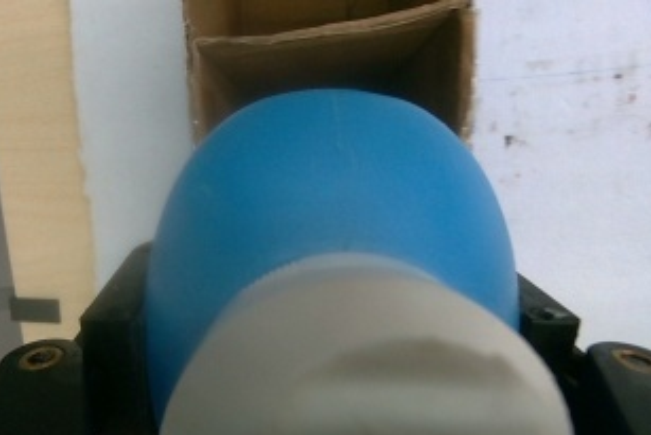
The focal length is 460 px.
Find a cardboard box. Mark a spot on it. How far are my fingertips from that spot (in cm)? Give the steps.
Where the fingertips would meet: pixel (302, 285), depth ~ 11.4 cm
Cardboard box: pixel (270, 47), depth ~ 16.8 cm
Ahead = object depth - fingertip depth = 16.8 - 11.4 = 5.4 cm
Right of the fingertips ~ -0.7 cm
Down from the fingertips ~ -8.3 cm
Distance = sqrt(ahead**2 + right**2 + down**2) = sqrt(5.4**2 + (-0.7)**2 + (-8.3)**2) = 9.9 cm
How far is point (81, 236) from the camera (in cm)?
37.5
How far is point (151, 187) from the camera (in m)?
0.35
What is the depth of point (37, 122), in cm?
36.3
